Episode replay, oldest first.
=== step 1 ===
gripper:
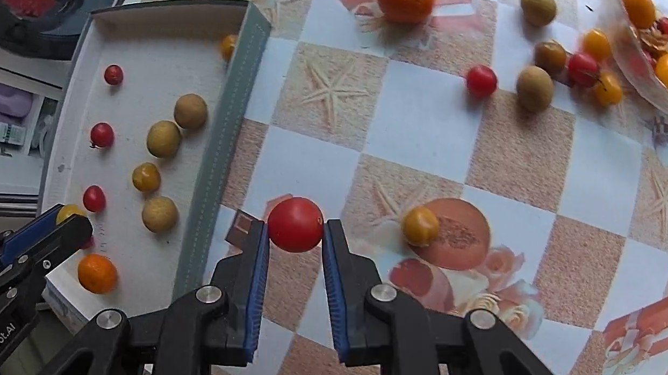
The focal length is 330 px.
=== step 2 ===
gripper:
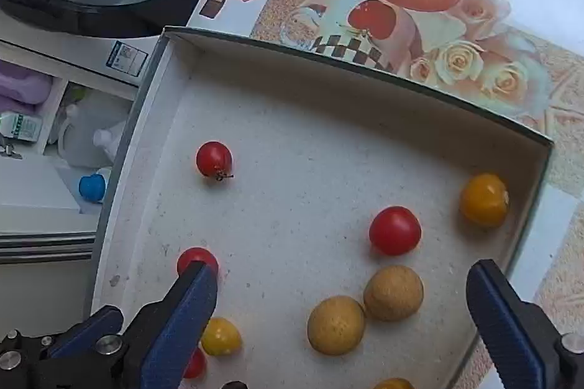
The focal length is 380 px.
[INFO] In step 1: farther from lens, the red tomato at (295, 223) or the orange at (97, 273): orange
